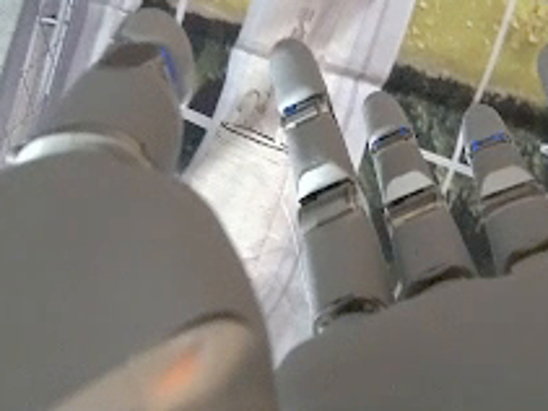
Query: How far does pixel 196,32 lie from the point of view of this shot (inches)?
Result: 24.0
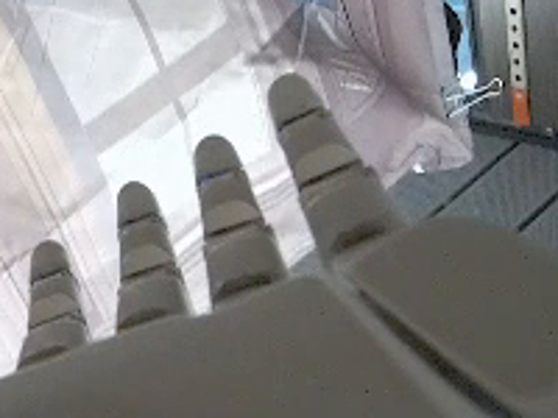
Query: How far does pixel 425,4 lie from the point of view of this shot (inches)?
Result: 32.9
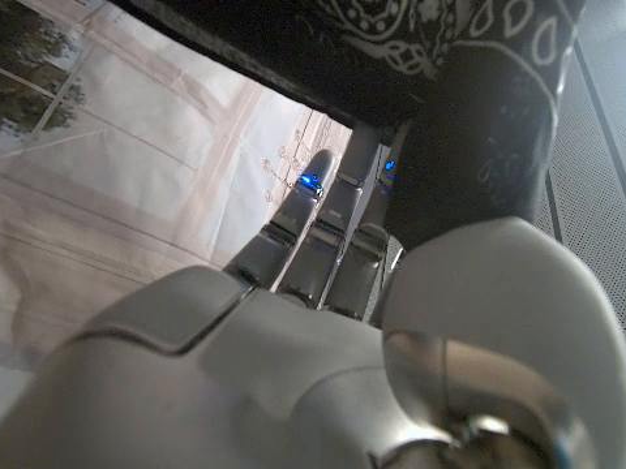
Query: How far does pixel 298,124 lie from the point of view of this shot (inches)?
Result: 24.3
